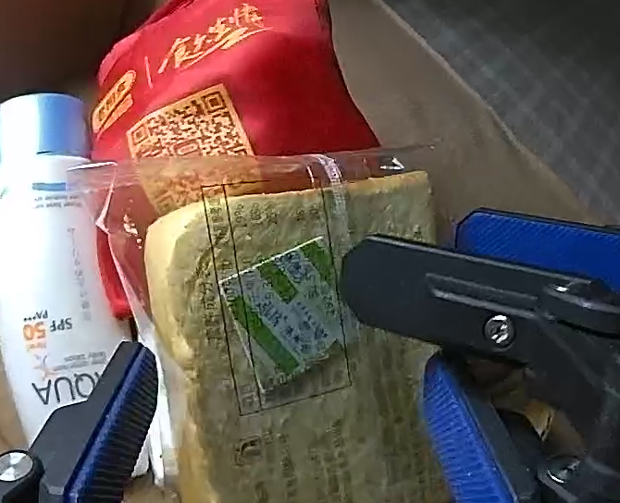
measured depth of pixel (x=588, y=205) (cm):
38.8
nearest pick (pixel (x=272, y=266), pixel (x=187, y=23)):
pixel (x=272, y=266)
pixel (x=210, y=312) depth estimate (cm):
13.4
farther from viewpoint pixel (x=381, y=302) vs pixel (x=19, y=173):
pixel (x=19, y=173)
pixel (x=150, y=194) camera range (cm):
16.9
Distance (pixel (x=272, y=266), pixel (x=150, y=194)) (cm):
5.3
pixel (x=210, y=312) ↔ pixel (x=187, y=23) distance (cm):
11.0
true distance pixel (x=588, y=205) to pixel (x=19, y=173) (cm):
37.1
